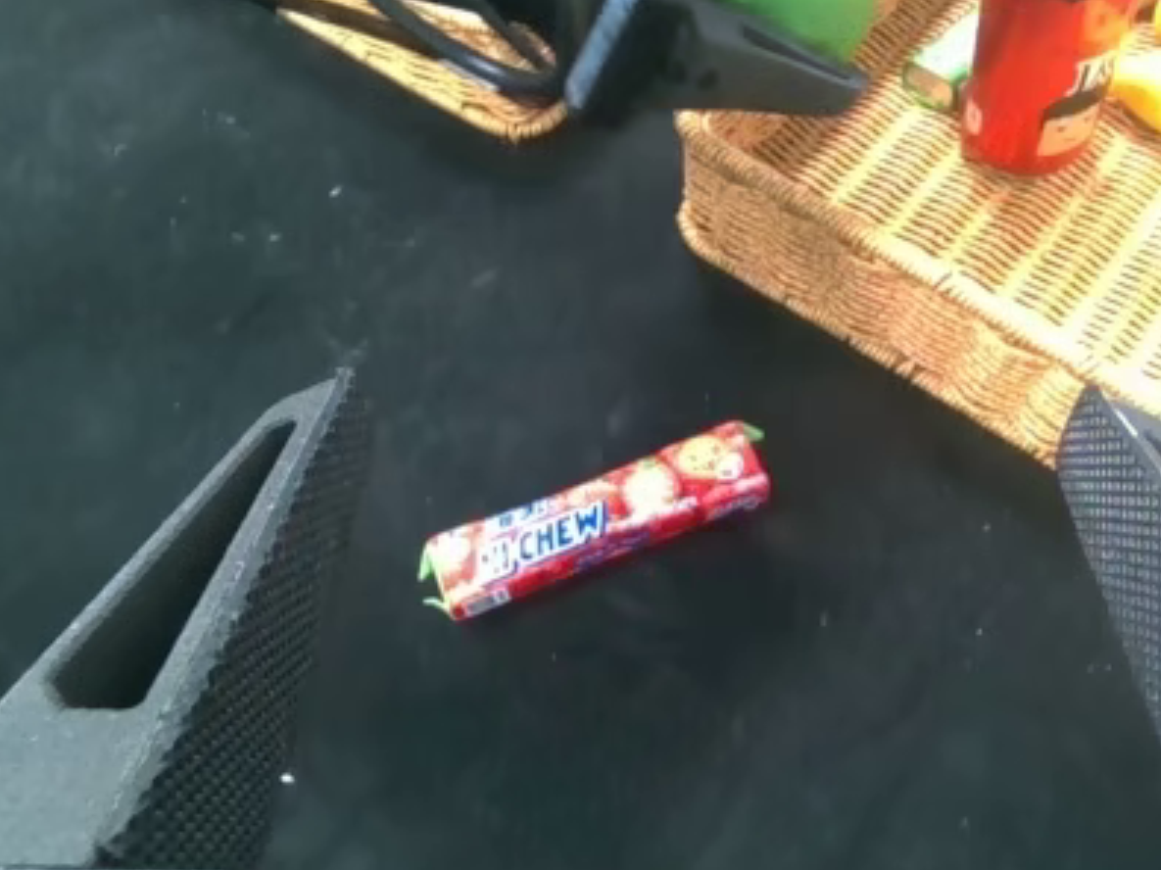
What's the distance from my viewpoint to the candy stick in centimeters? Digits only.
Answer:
35
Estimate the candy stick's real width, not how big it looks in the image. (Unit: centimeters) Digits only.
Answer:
3
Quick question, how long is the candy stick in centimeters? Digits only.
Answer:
13
